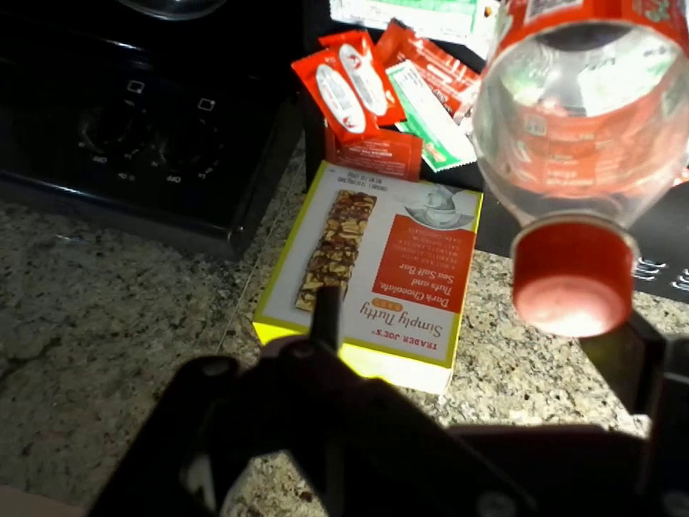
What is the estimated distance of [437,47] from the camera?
12.91 inches

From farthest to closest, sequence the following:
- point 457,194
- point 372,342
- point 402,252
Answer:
point 457,194, point 402,252, point 372,342

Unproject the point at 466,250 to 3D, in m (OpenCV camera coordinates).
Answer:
(0.091, -0.006, 0.386)

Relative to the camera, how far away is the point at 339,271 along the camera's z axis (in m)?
0.377

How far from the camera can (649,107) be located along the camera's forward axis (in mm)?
148

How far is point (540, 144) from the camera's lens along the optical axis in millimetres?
159

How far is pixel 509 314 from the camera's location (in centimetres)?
54.2

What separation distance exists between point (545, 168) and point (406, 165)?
0.860 feet

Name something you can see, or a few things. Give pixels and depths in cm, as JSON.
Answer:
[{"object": "red-capped bottle", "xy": [584, 144], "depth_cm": 15.3}]

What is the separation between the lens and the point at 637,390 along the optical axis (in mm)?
129

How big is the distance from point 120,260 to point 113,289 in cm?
3.3

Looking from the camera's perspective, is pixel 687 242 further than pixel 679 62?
Yes

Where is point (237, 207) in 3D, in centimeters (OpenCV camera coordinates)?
(-9.8, -4.8, 49.2)

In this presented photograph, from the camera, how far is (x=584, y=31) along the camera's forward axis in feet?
0.527

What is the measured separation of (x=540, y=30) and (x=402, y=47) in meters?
0.180

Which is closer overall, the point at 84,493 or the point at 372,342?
the point at 372,342

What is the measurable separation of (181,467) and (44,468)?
1.427ft

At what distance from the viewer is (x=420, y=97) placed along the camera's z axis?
35.8 centimetres
